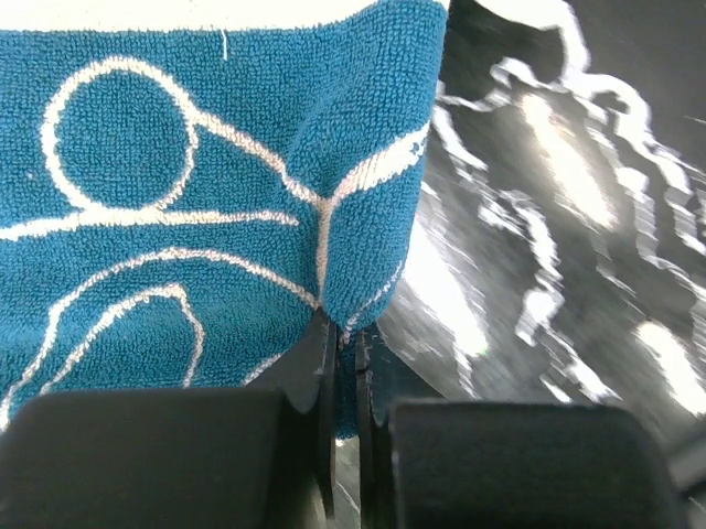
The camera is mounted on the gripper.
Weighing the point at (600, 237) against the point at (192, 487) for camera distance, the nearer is the point at (192, 487).
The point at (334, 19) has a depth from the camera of 12.0 centimetres.
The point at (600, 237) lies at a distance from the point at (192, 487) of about 16.6 centimetres.
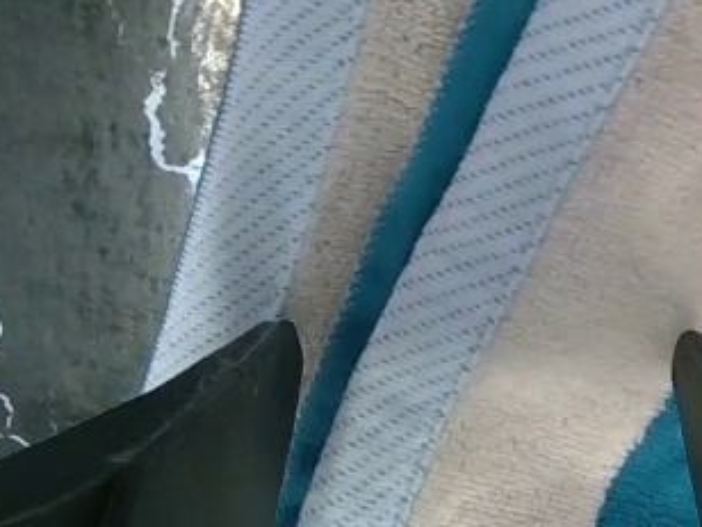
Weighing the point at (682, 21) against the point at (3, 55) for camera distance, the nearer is the point at (682, 21).
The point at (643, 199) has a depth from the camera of 13.2 centimetres.
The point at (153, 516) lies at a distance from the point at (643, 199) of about 8.2 centimetres.
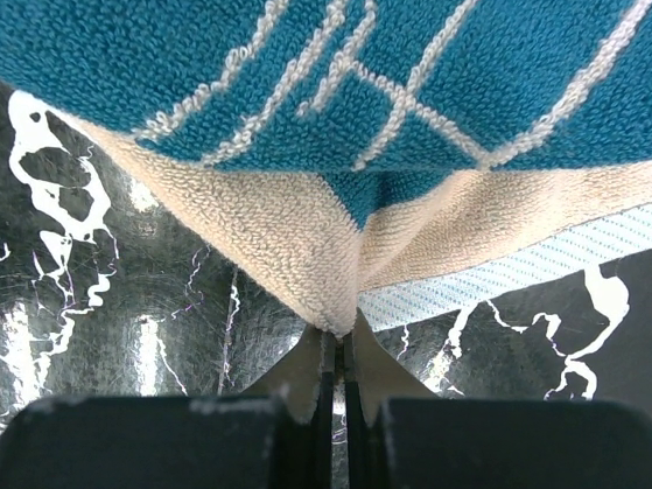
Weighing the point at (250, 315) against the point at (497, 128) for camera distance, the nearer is the point at (497, 128).
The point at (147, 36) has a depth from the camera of 7.8 centimetres.
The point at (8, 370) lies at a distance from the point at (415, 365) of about 14.5 centimetres.
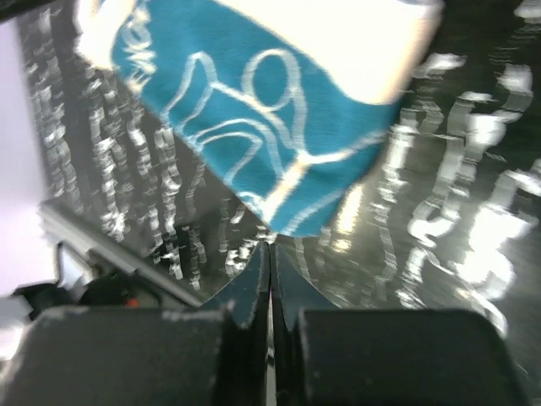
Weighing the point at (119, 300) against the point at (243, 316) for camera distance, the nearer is the point at (243, 316).
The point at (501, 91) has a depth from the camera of 18.8 centimetres.
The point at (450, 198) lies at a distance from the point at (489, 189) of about 2.3 centimetres.
